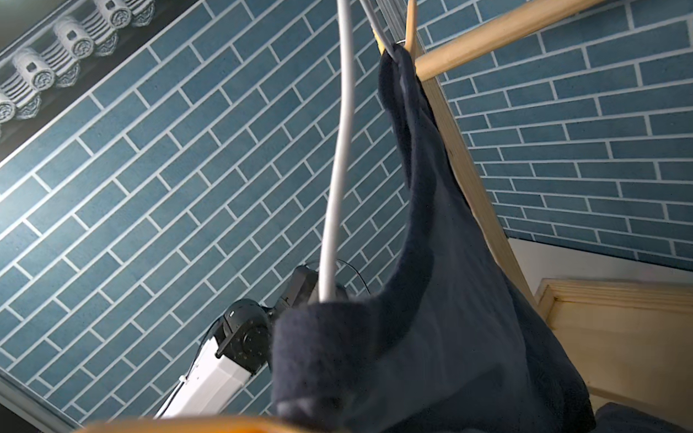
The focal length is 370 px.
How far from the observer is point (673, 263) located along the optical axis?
2.640 feet

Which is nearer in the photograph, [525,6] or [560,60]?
[525,6]

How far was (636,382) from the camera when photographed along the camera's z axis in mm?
653

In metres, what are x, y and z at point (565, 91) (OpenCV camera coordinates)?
(0.365, -0.193, 0.743)

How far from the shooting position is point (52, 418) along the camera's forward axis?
1.929 feet

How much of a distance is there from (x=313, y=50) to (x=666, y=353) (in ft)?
2.570

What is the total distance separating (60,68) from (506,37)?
63.0 centimetres

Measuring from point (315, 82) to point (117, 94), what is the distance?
0.381 m

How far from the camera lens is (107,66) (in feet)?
1.962

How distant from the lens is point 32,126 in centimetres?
54.6

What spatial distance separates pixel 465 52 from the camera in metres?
0.479

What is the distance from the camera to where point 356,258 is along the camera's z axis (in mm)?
913

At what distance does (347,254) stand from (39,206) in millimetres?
625

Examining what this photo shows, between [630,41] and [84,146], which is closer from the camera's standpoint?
[84,146]

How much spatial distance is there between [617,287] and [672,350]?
0.401 ft

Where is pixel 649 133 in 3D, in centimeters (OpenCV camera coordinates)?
(46.6, -11.4, 69.6)

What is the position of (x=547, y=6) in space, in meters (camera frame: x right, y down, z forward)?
(0.185, -0.183, 0.421)

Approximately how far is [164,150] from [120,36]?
0.180 meters

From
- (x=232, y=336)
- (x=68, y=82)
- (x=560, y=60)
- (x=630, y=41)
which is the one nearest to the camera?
(x=232, y=336)

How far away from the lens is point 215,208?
72.3 cm

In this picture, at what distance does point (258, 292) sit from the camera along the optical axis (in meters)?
0.791

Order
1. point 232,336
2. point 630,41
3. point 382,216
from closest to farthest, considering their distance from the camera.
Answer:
point 232,336, point 630,41, point 382,216
